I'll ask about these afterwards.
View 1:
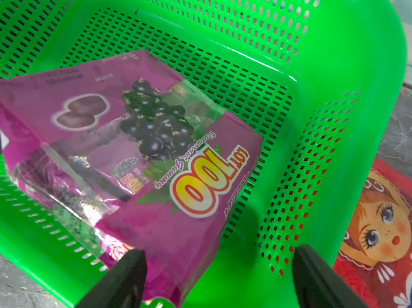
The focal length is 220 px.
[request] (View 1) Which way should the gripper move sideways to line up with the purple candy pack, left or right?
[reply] Left
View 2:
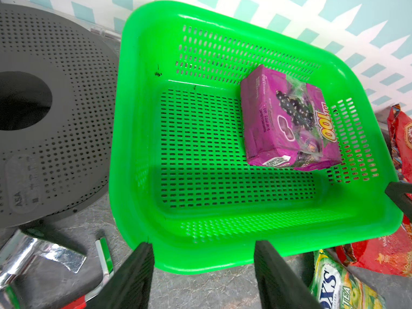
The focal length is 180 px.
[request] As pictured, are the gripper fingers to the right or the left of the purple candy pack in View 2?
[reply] Left
